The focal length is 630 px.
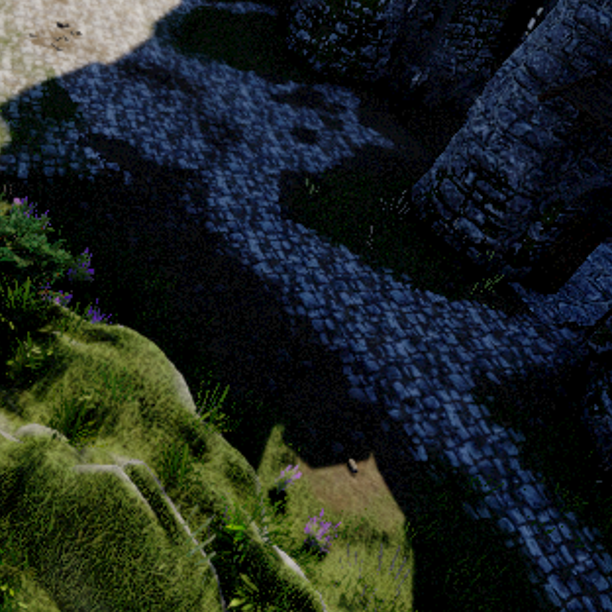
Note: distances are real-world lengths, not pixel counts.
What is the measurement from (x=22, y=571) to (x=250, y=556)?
106 inches

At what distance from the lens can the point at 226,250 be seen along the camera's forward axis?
15.8 m

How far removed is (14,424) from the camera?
8.14 meters

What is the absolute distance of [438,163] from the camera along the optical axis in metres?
20.2

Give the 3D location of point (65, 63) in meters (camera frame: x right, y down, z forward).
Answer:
(-7.80, -7.84, 18.82)

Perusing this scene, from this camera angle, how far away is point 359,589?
10.6m

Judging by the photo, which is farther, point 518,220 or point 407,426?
point 518,220

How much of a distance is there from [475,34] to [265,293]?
17.5 metres

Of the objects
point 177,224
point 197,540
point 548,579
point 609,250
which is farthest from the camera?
point 609,250

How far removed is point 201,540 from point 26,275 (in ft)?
15.9

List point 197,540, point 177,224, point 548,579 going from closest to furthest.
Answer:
point 197,540 → point 548,579 → point 177,224

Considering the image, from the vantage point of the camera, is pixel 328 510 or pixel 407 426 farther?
pixel 407 426

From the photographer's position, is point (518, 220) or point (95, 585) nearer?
point (95, 585)

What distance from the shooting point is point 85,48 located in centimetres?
2001

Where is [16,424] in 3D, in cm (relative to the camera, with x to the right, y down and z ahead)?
(-396, 161, 816)

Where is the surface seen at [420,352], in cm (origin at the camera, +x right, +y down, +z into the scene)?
(259, 104, 1574)

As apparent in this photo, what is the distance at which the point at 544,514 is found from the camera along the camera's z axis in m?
13.8

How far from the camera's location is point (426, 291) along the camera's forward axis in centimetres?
1769

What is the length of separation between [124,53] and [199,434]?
660 inches

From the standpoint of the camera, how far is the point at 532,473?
47.3 ft

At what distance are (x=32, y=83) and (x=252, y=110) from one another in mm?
7519

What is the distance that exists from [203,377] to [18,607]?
6.63m

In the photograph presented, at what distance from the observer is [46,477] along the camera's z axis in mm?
7360
